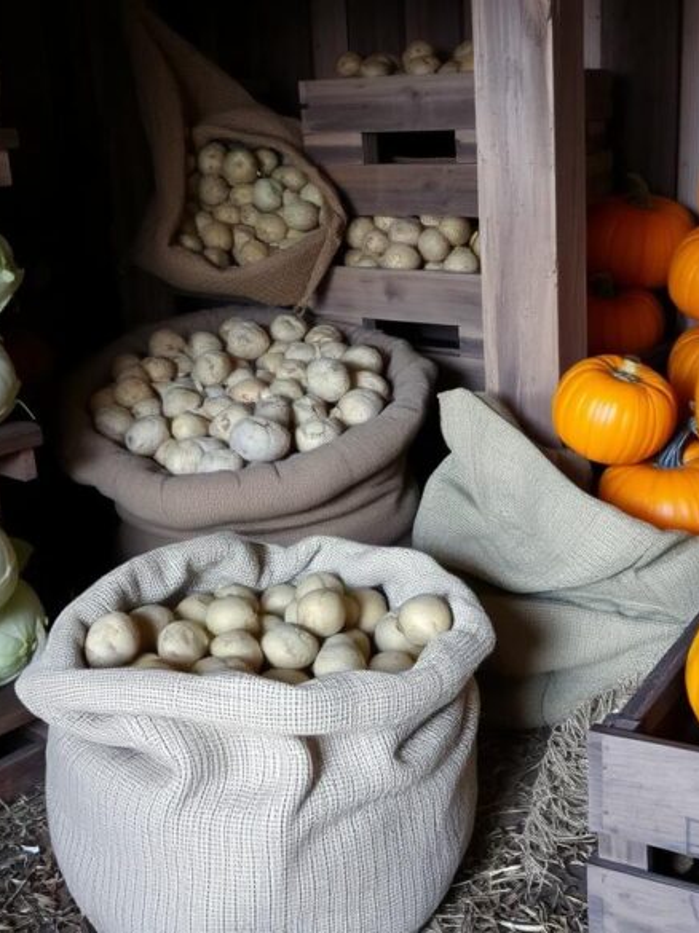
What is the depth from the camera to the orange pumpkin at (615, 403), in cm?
243.8
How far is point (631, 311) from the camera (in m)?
3.012
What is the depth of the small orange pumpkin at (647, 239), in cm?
301.4
